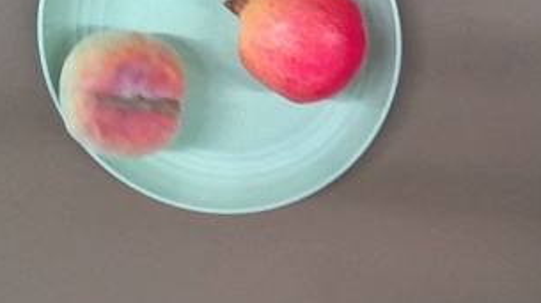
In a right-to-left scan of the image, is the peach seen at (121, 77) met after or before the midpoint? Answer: after
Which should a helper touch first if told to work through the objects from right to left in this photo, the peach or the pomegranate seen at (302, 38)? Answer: the pomegranate
